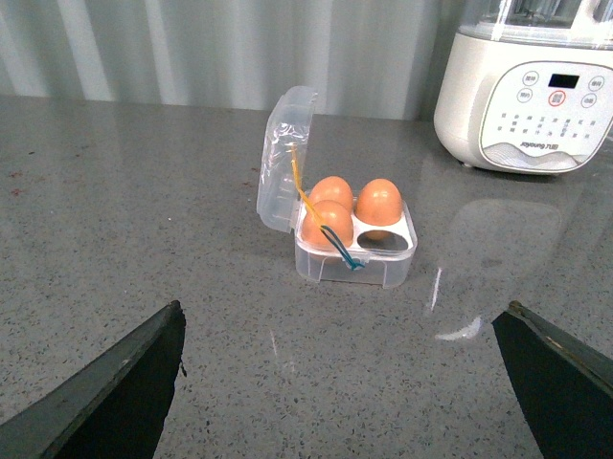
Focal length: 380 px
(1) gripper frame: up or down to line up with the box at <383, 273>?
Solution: Down
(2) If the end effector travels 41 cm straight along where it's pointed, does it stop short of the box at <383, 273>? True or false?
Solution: False
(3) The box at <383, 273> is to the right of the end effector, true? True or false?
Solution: True
